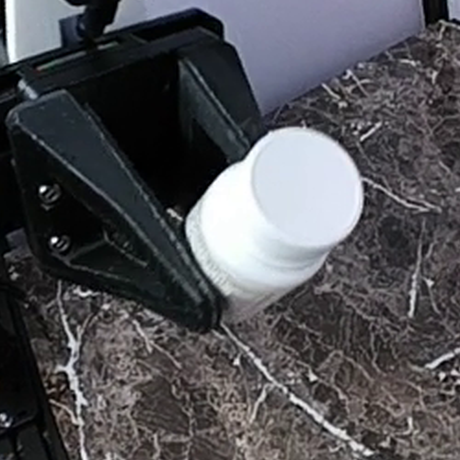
Longest visible extent of the small white bottle at (265, 225) (millimeters)? Number only.
Answer:
43
What width must the gripper clear to close on the small white bottle at (265, 225) (millimeters)? Number only.
Answer:
30
Distance of the small white bottle at (265, 225) from the lens (millimeters)? Number only.
Answer:
129
